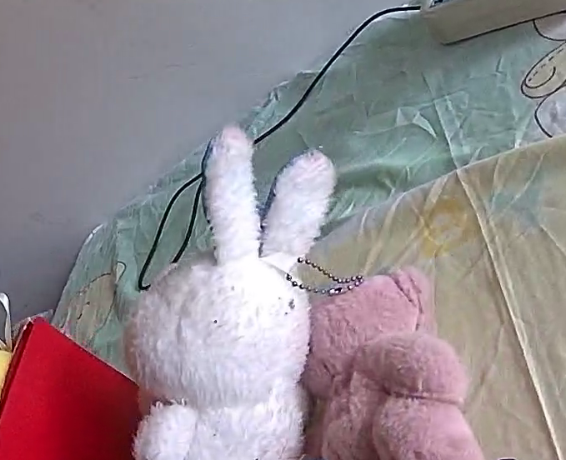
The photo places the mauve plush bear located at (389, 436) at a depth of 20.2cm.
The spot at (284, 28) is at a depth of 63.1cm.
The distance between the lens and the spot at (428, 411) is 19.9cm.
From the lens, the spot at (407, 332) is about 23.5cm away.
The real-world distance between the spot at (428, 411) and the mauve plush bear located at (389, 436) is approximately 1.6cm.
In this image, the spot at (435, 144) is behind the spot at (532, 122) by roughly 5.5cm.
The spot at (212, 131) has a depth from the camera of 72.1cm.
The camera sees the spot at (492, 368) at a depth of 25.6cm.
